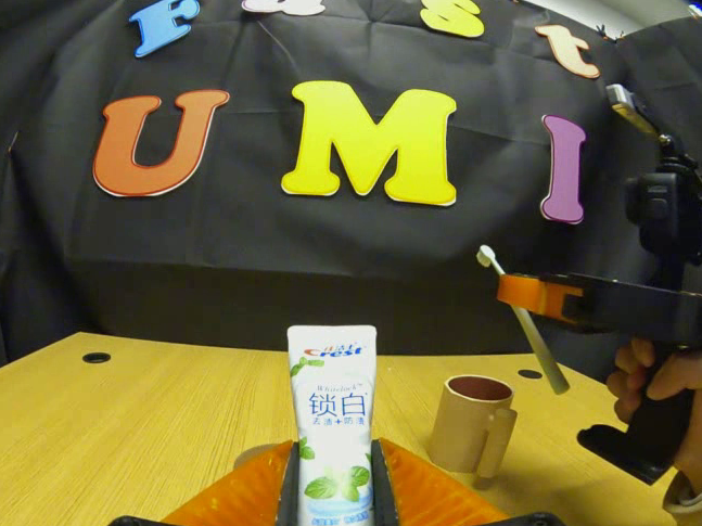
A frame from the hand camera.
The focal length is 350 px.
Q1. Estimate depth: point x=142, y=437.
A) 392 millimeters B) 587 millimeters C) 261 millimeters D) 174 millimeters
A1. C) 261 millimeters

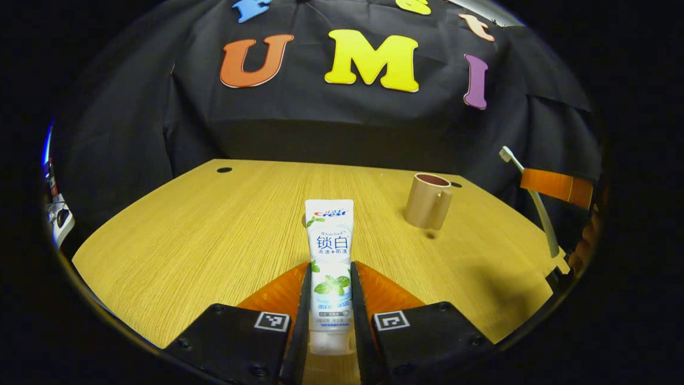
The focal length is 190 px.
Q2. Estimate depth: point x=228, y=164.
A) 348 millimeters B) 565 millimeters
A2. B) 565 millimeters

